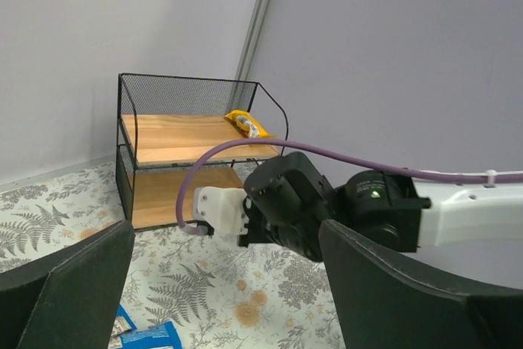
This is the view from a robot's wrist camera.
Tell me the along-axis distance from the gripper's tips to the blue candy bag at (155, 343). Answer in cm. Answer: Still 3.6 cm.
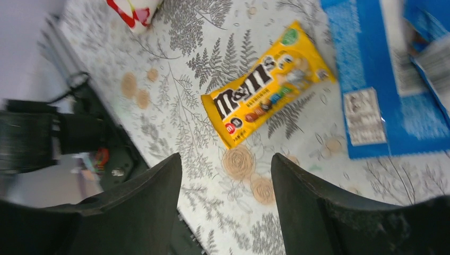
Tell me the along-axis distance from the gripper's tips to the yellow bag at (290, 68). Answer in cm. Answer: Still 8.1 cm.
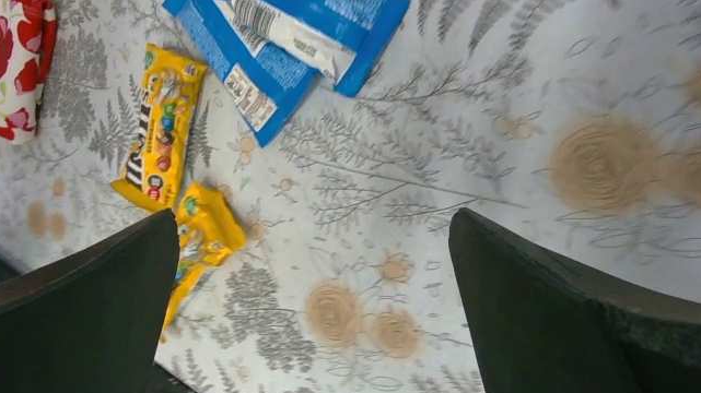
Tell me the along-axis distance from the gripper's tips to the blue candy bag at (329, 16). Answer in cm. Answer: Still 15.7 cm.
